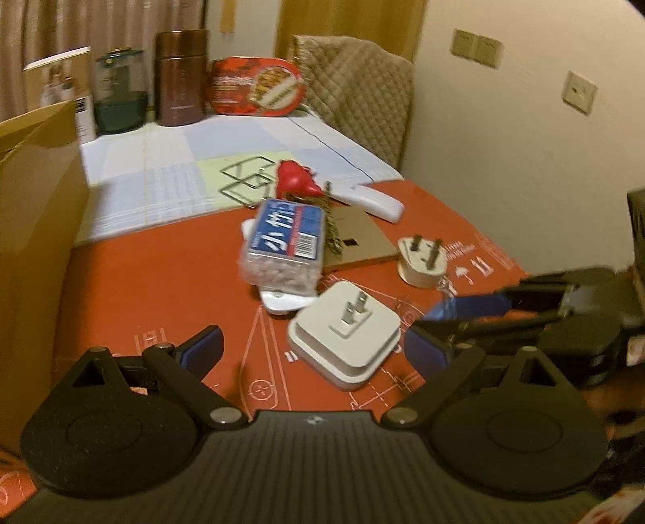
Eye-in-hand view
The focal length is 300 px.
Going straight to the brown canister seen at [180, 64] from the white adapter seen at [346, 333], does the wrist move toward the image's right or left side?
Left
Suppose I rotate this shot 90° counterclockwise to make it portrait. Will the white adapter seen at [346, 333] sit lower or higher in the frame than the brown canister seen at [180, 64]?
Higher
First claim: the white adapter seen at [346, 333] is nearer the camera than the brown canister seen at [180, 64]. Second claim: the brown canister seen at [180, 64] is nearer the camera than the white adapter seen at [346, 333]. Which is false, the second claim or the first claim?
The second claim
If the two objects were actually the same size, which would look bigger in the image, the brown canister seen at [180, 64] or the white adapter seen at [346, 333]?
The white adapter
